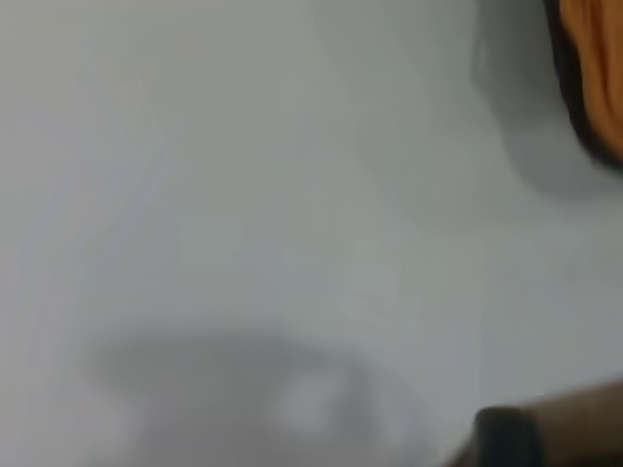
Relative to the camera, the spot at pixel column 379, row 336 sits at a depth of 19.1 in.
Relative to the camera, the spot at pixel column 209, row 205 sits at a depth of 19.5 in.
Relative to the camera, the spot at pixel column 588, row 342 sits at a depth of 19.3 in.
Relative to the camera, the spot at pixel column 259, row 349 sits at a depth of 18.9 in.
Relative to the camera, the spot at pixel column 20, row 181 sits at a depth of 19.3 in.
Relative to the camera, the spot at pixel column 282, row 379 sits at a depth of 18.8 in.
